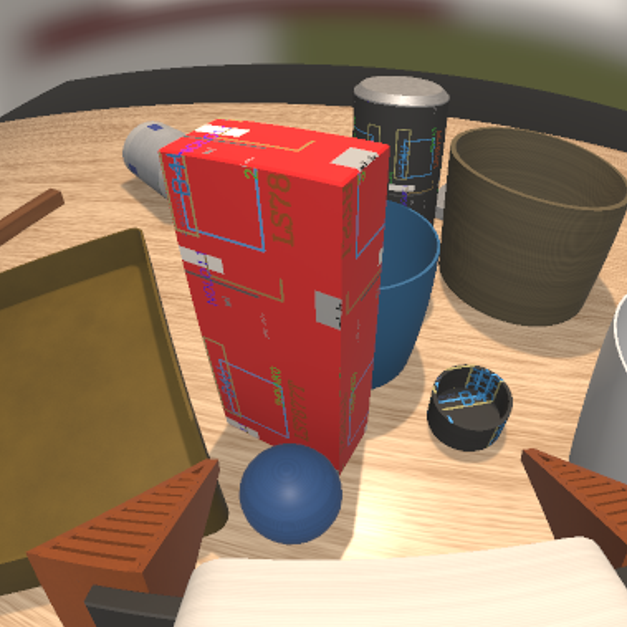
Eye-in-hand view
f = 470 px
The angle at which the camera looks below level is 42°.
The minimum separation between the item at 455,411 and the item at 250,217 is 3.2 cm.
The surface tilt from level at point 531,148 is 89°.
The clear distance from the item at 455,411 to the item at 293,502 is 5.9 cm.
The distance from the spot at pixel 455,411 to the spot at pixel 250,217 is 15.7 cm.
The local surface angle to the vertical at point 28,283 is 0°.
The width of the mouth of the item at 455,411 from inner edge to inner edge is 3.8 cm.
